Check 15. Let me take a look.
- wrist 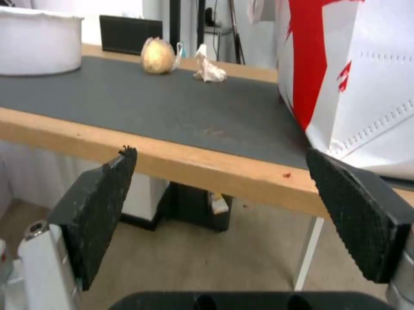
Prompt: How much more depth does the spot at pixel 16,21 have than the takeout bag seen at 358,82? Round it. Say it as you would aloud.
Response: eighteen centimetres

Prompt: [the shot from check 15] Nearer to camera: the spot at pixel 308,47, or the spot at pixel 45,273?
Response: the spot at pixel 45,273

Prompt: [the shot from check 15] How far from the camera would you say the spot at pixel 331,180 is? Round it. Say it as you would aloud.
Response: ten centimetres

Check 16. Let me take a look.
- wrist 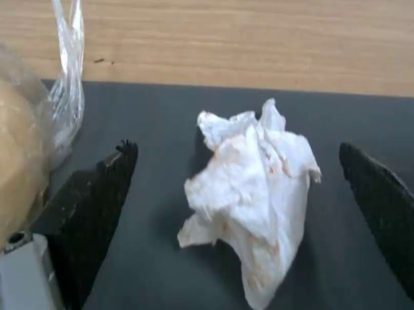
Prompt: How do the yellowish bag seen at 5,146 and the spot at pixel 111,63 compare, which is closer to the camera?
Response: the yellowish bag seen at 5,146

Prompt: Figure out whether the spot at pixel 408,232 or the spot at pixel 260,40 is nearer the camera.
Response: the spot at pixel 408,232

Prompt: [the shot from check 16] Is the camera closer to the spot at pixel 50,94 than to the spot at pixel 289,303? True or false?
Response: false

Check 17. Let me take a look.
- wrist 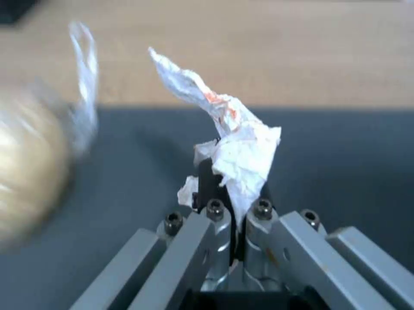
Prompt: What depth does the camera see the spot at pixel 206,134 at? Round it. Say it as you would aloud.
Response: nineteen centimetres

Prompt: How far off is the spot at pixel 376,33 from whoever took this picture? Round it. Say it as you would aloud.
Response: thirty centimetres

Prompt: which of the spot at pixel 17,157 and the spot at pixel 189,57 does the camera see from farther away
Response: the spot at pixel 189,57

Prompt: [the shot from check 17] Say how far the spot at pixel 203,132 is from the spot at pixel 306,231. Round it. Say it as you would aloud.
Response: thirteen centimetres

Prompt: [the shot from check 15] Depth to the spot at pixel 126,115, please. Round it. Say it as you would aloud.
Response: thirty-four centimetres

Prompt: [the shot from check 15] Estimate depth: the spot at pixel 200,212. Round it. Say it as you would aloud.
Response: one hundred thirty-three centimetres

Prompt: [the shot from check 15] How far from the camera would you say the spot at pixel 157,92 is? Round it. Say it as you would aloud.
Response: forty-three centimetres

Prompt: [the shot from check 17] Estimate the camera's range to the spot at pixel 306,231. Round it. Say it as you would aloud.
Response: seven centimetres

